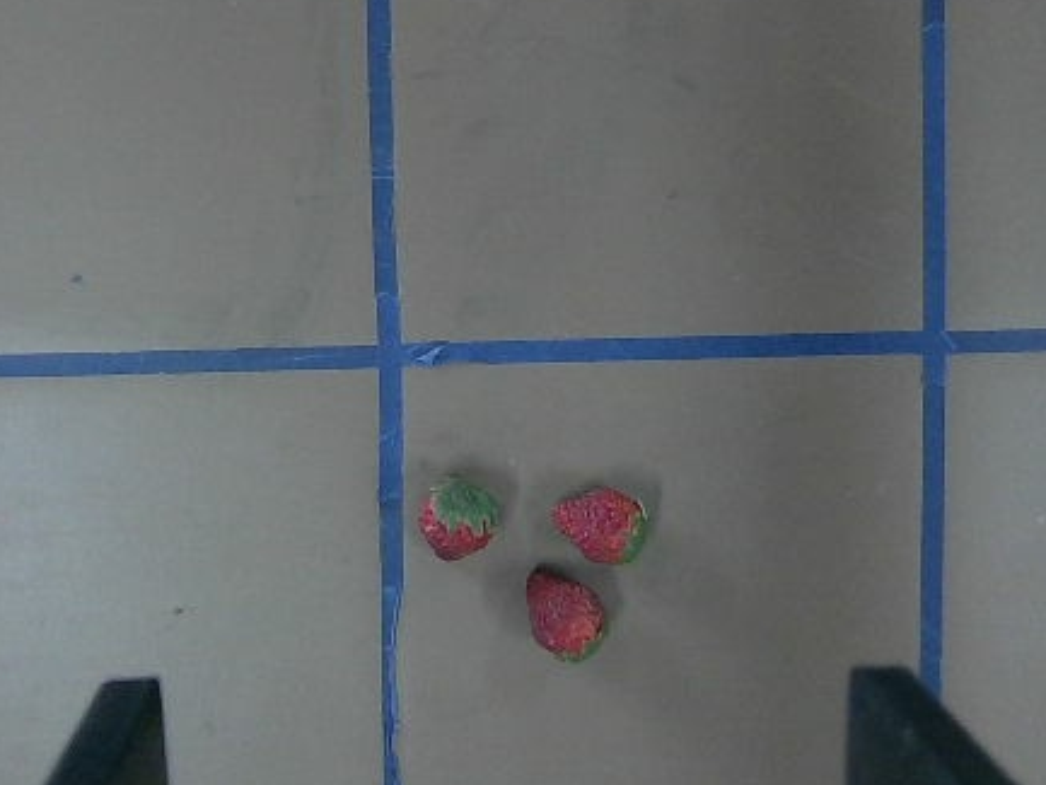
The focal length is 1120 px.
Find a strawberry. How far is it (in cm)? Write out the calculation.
Location: (600, 520)
Endpoints: (577, 495), (637, 555)
Apparent size = sqrt((637 - 577)^2 + (555 - 495)^2) = 85 px
Actual size ≈ 3.4 cm
Depth = focal length * actual size / apparent size = 1120 * 3.4 / 85 = 44.8 cm
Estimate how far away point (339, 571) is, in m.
0.488
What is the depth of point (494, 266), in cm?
48.1
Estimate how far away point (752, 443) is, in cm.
48.7
